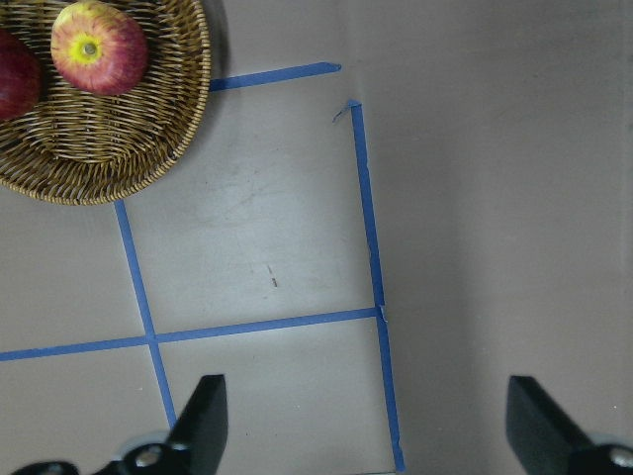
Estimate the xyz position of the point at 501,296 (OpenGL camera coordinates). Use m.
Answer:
(0.175, -0.059, -0.458)

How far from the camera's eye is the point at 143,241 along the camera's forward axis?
1.484ft

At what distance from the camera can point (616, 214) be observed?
0.435m

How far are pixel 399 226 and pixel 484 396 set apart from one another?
0.208 metres

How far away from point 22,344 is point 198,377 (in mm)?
188

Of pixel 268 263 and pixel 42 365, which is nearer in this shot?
pixel 268 263

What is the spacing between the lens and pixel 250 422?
50.1 cm

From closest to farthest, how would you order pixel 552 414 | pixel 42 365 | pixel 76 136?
pixel 552 414 → pixel 76 136 → pixel 42 365

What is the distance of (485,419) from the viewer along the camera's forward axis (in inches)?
19.43

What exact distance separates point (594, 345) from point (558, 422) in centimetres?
42.7

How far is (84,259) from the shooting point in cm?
45.8

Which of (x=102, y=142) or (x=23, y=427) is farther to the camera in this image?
(x=23, y=427)

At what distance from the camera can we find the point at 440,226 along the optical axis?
44.1 centimetres

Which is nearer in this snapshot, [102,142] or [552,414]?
[552,414]

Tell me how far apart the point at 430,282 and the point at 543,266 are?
0.361ft

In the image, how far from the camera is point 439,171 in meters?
0.428

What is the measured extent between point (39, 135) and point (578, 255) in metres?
0.520

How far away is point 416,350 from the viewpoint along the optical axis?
47.4cm

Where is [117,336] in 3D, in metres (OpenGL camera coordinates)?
(-0.217, -0.104, -0.480)

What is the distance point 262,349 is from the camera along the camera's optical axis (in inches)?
18.86

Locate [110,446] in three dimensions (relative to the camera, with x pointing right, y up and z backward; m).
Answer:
(-0.242, -0.236, -0.517)

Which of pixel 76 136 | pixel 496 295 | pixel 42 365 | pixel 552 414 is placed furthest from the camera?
pixel 42 365

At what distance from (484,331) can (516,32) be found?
281 millimetres
